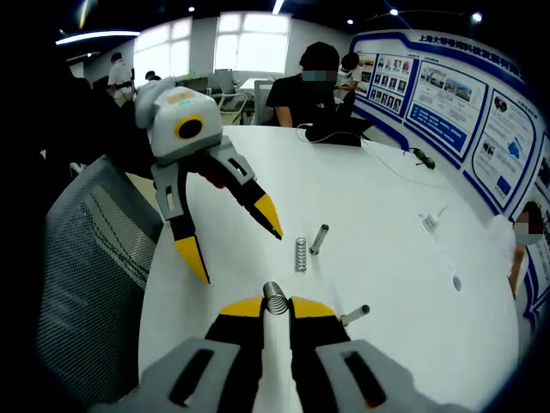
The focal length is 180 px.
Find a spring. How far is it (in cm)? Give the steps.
Location: (301, 267)
Opposite edges: (300, 237), (300, 271)
Apparent size = 271 - 237 = 34 px
True size ≈ 5.1 cm
Distance from the camera = focal length × true size / apparent size = 180 × 5.1 / 34 = 27.0 cm
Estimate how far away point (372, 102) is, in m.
2.63
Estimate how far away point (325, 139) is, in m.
0.58
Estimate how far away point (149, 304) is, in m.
0.17
